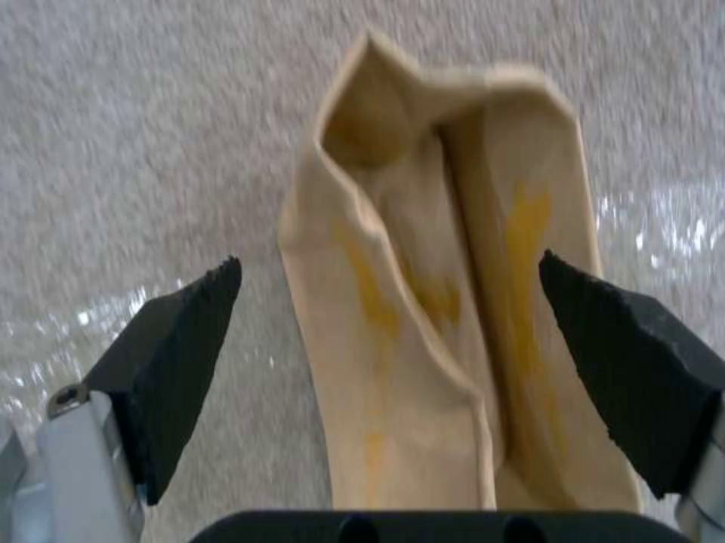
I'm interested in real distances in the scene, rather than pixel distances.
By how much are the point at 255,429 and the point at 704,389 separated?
0.159 meters

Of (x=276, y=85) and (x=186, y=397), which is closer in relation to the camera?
(x=186, y=397)

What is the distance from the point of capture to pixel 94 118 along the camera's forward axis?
152 millimetres

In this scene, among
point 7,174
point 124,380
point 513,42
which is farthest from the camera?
point 513,42

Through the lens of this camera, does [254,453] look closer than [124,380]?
No

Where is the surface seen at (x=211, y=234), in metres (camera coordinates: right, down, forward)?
(-0.067, -0.012, 0.163)

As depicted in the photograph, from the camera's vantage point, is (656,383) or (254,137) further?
(254,137)

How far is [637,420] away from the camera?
0.283 ft

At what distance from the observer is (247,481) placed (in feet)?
0.566

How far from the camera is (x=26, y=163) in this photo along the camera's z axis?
14.9 centimetres

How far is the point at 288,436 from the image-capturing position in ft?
0.572

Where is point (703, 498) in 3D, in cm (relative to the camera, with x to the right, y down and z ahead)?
(6.7, 3.4, 7.2)

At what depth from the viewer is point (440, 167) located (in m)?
0.176

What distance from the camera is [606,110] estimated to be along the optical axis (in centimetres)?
19.2

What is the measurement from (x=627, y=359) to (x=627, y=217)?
14.1 centimetres

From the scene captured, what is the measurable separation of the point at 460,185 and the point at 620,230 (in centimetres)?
9.7

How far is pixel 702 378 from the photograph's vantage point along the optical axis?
0.073 m

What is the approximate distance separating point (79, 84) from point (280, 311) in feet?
0.354

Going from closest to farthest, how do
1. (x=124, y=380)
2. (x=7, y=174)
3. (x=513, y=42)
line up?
1. (x=124, y=380)
2. (x=7, y=174)
3. (x=513, y=42)

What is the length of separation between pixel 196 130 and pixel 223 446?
0.108 m

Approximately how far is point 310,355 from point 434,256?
70 mm

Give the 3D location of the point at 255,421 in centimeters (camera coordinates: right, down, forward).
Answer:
(-5.0, 5.3, 17.1)

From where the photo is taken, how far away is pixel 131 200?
15.6 cm
